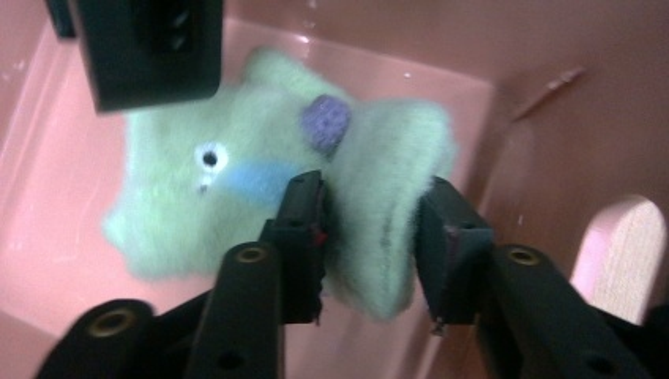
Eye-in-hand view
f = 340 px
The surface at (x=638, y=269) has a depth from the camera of 12.9 cm.
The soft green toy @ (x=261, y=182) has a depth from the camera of 9.9 cm.
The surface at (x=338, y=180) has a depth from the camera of 9.8 cm.
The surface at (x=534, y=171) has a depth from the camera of 13.4 cm.
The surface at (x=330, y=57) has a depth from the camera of 15.4 cm.
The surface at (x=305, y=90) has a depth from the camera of 10.8 cm.
